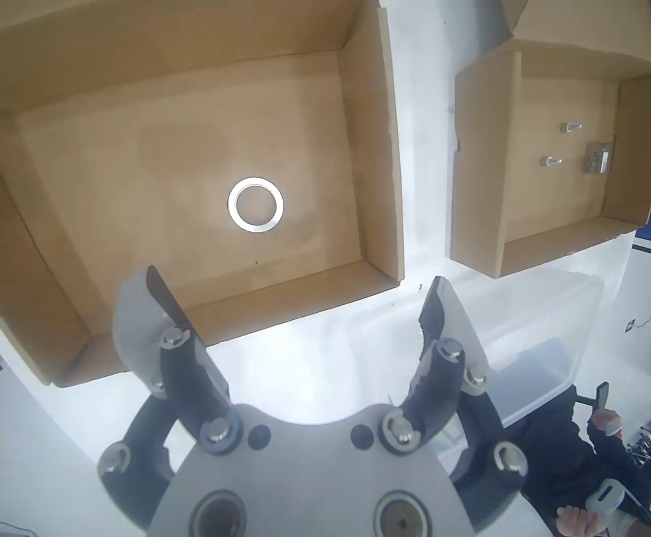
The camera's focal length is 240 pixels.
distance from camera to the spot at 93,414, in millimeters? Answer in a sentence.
The z-distance from the camera to the spot at 93,414 is 271 millimeters.
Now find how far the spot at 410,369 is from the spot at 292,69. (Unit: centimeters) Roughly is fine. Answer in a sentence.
The actual distance between the spot at 292,69 and the spot at 410,369 is close to 41 centimeters.
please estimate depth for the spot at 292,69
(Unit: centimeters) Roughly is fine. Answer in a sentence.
From the lens, the spot at 292,69 is about 21 centimeters away.
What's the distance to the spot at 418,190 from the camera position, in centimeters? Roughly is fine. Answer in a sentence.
Looking through the camera, the spot at 418,190 is about 28 centimeters away.
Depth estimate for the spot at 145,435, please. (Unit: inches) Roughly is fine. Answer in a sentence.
The distance from the camera to the spot at 145,435 is 3 inches.
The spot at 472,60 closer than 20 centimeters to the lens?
no
